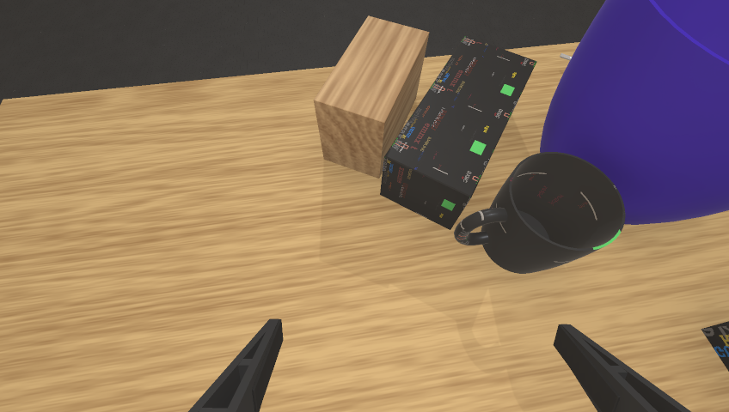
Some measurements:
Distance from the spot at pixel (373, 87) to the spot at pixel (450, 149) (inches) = 3.0
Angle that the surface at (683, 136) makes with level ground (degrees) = 89
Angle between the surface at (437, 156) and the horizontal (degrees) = 0
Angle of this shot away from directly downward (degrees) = 27
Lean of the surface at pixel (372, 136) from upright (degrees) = 0
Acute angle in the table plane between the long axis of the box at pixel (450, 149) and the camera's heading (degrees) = 29
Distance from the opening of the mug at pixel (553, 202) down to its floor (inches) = 2.9
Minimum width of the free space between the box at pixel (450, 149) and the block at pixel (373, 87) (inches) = 0.3
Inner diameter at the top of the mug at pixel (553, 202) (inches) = 2.7
